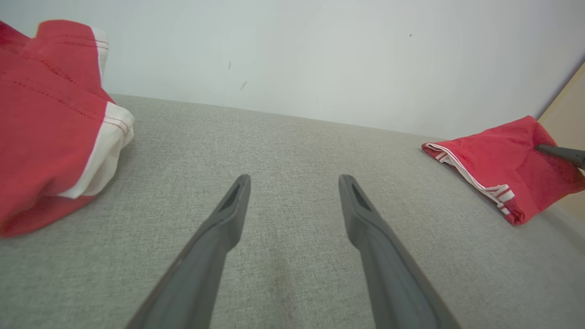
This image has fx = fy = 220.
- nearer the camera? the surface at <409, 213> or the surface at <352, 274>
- the surface at <352, 274>
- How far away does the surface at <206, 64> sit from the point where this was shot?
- around 41.5 cm
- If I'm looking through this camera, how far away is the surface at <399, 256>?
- around 6.5 cm
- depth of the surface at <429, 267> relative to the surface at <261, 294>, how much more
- around 5.2 cm
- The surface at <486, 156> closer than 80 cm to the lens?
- yes
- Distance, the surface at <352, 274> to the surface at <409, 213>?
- around 11.5 cm
